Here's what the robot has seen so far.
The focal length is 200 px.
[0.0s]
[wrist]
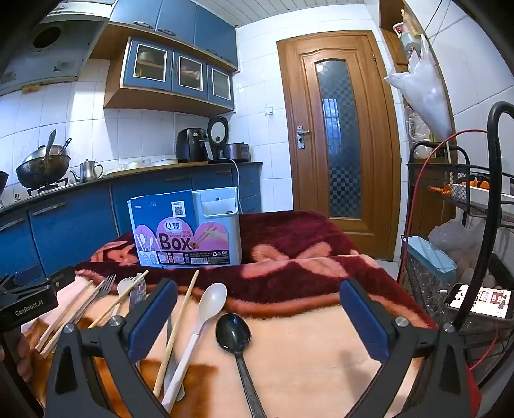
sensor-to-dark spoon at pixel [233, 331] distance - 14.5cm
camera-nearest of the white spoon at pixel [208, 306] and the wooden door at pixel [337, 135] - The white spoon
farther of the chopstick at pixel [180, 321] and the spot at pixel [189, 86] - The spot at pixel [189, 86]
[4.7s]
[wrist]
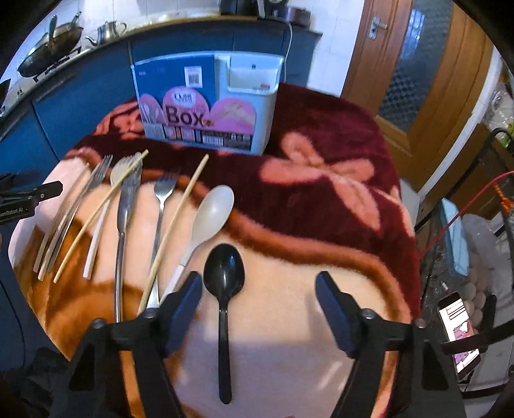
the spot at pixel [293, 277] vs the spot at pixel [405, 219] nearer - The spot at pixel [293, 277]
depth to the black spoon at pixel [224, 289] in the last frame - 13.0cm
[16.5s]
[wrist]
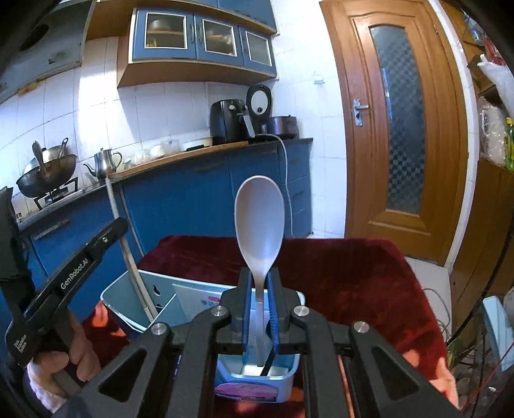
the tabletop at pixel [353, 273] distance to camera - 29.8cm
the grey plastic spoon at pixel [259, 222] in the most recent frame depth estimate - 12.1cm
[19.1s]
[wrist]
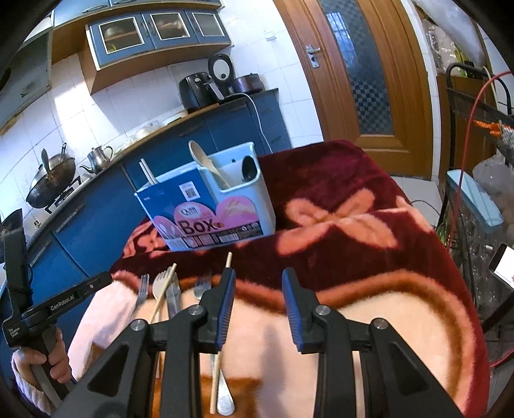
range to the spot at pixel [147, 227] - 42.8cm
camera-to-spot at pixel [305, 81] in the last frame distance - 112.6cm
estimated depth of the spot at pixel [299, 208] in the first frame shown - 156.9cm
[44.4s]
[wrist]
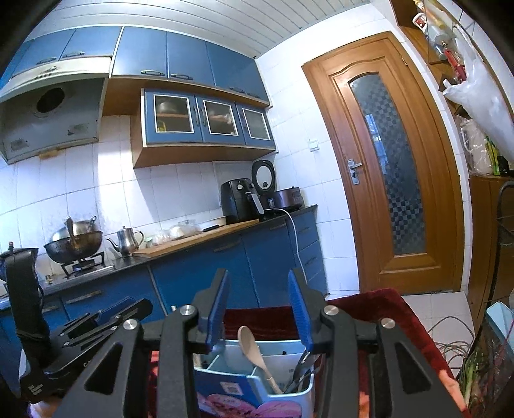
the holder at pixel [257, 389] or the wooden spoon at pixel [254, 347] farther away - The wooden spoon
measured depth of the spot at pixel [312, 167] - 144.8cm
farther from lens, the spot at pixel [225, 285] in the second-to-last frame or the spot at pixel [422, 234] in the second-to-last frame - The spot at pixel [422, 234] in the second-to-last frame
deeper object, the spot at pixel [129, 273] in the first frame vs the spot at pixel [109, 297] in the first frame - The spot at pixel [129, 273] in the first frame
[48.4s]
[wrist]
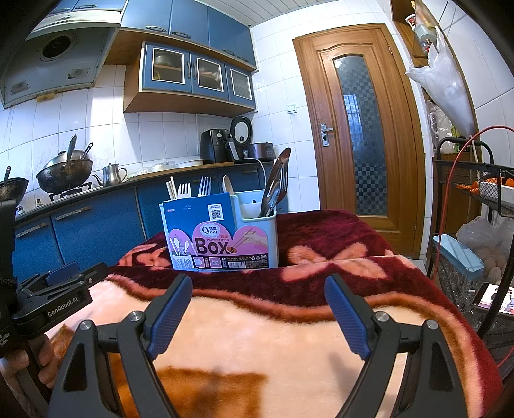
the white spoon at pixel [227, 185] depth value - 31.8cm
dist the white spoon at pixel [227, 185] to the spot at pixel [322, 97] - 140.8cm
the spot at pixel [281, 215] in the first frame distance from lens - 55.6cm
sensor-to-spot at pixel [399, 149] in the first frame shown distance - 107.9cm
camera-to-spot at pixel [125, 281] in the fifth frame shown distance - 55.6cm
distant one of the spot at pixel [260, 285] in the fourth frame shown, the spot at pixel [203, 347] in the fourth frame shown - The spot at pixel [260, 285] in the fourth frame shown
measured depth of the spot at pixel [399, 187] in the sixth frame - 113.6cm
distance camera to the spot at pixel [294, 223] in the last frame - 48.8cm
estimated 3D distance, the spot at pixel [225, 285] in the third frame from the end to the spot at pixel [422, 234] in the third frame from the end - 21.5cm
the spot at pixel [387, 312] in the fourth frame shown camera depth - 12.7cm
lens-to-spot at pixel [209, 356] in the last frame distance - 13.8cm
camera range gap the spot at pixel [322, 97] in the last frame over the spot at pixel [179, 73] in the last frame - 31.5cm
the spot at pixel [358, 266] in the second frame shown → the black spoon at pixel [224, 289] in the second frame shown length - 11.5cm
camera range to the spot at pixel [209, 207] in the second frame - 16.8cm
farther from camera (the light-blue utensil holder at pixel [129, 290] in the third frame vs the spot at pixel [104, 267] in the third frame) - The spot at pixel [104, 267] in the third frame
